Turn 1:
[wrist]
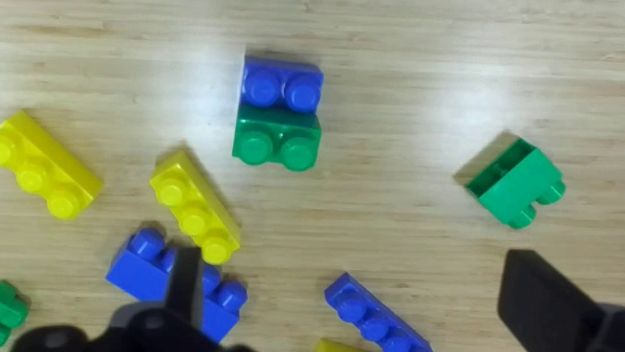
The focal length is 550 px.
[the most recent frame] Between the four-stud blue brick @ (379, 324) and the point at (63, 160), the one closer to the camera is the point at (63, 160).
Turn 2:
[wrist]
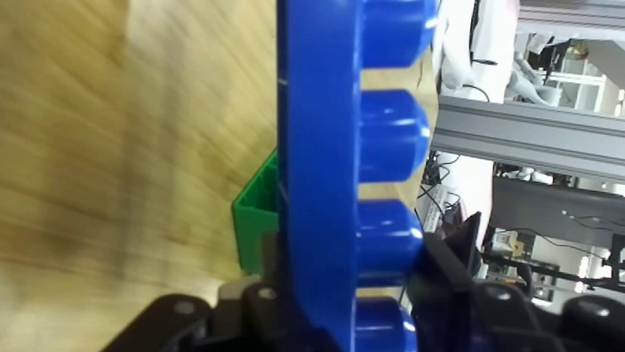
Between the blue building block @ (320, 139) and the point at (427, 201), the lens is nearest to the blue building block @ (320, 139).
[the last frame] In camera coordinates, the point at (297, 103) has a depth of 13.3 centimeters.
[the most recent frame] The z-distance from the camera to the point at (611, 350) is 11.7 centimeters.
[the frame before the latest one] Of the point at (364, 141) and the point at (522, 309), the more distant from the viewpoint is the point at (364, 141).
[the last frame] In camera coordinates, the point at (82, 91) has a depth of 12.5 centimeters.
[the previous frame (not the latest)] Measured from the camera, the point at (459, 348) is 59.7 centimeters away.
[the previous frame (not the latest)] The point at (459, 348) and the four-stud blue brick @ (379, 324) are 12.4 centimeters apart.
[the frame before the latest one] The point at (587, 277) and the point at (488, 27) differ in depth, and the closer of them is the point at (488, 27).
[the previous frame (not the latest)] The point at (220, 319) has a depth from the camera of 51.2 centimeters.
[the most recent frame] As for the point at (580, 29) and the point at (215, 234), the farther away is the point at (580, 29).
